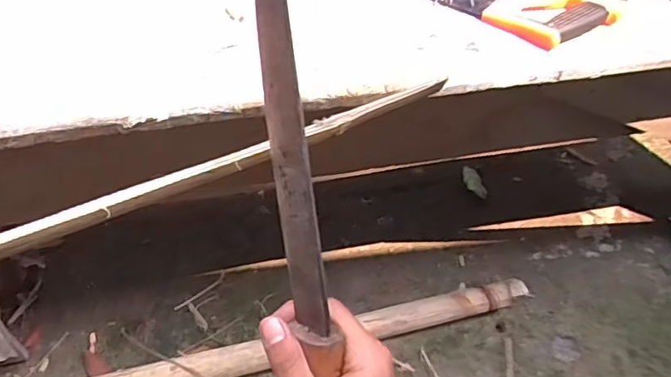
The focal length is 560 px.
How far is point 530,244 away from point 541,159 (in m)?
0.235

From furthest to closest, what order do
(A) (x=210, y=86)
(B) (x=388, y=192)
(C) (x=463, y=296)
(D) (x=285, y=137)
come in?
(B) (x=388, y=192), (C) (x=463, y=296), (A) (x=210, y=86), (D) (x=285, y=137)

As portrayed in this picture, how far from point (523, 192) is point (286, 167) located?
4.119 feet

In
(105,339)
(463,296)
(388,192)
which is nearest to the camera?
(105,339)

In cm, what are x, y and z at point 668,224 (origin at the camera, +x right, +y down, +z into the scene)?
(82.4, 8.7, 155.4)

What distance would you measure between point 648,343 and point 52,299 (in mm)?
1256

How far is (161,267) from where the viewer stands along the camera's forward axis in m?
1.271

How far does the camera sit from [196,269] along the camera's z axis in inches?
50.43

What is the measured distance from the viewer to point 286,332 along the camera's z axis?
0.351 m

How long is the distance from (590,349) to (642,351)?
93 mm

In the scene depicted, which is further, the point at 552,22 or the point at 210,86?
the point at 552,22

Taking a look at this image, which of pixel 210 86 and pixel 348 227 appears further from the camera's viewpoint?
pixel 348 227

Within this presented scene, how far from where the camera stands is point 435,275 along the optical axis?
135.6 centimetres

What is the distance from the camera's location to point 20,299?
1.125 meters

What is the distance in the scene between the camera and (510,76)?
68.7 cm

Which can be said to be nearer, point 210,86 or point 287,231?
point 287,231

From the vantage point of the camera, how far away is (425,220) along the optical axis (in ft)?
4.620

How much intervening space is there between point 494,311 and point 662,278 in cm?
42.7

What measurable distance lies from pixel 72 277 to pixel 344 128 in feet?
3.307

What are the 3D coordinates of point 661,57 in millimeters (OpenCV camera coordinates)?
(381, -157, 724)

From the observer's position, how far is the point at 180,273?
127.5cm

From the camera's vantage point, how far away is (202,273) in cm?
127.8

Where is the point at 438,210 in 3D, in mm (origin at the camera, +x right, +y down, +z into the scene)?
(243, 53, 1422)
